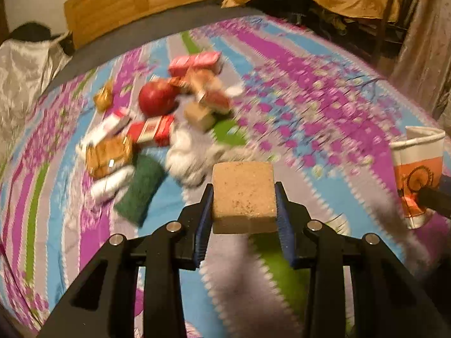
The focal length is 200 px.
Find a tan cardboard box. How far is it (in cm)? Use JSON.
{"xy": [244, 196], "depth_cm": 10.8}
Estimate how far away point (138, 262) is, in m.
0.062
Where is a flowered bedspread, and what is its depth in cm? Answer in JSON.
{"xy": [307, 110], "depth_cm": 32.3}
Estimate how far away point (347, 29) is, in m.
1.203
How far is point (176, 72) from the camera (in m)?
0.444
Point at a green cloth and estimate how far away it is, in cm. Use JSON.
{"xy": [141, 190], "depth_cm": 22.4}
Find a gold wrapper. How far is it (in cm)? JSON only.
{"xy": [103, 98], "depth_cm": 39.2}
